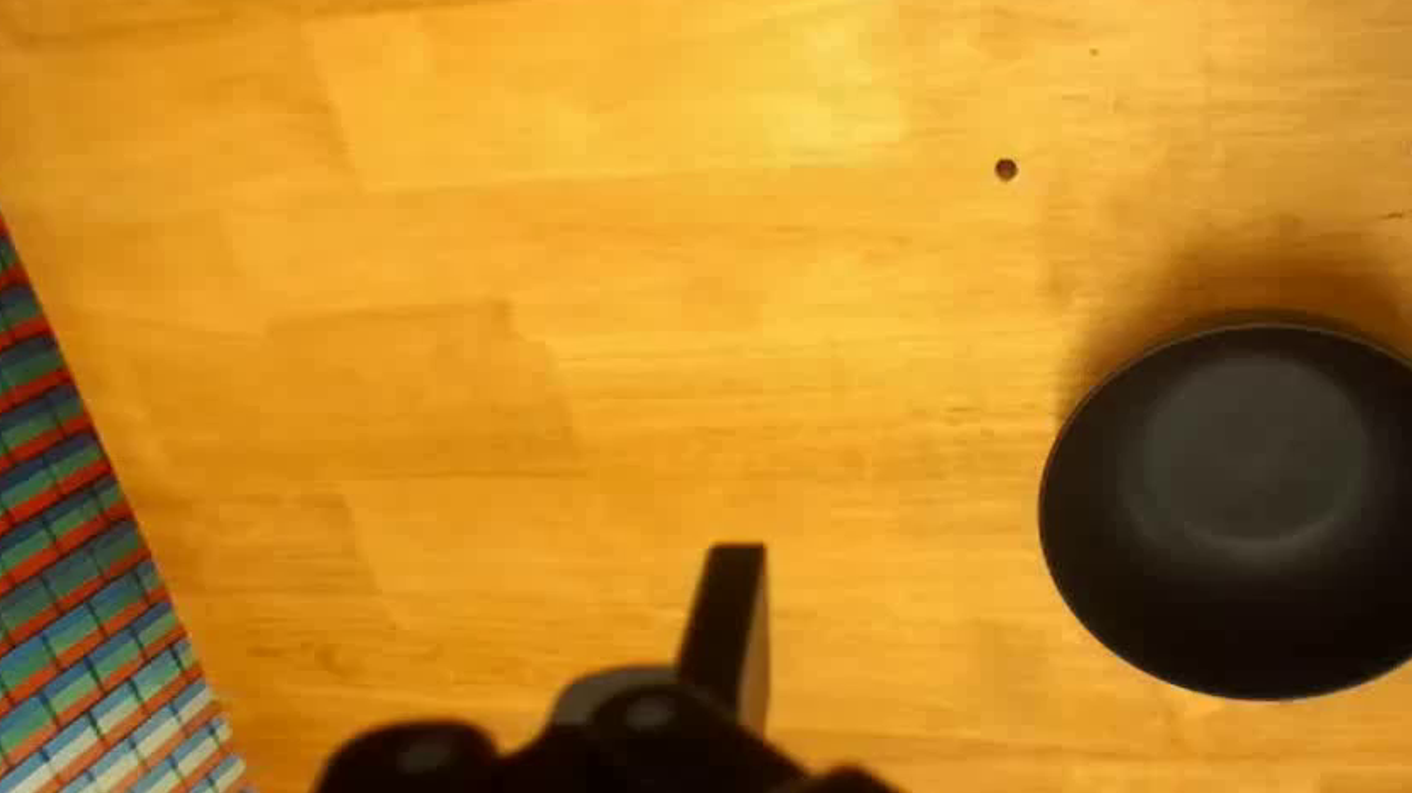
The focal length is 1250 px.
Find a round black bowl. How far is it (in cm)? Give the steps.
Location: (1268, 484)
Edges: (1155, 676), (1366, 342)
Span in the image = sqrt((1366 - 1155)**2 + (676 - 342)**2) = 395 px
True span ~ 16.3 cm
Depth = focal length * true span / span in the image = 1250 * 16.3 / 395 = 51.6 cm
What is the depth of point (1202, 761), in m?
0.638
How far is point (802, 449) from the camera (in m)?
0.606
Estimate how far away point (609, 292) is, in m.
0.590
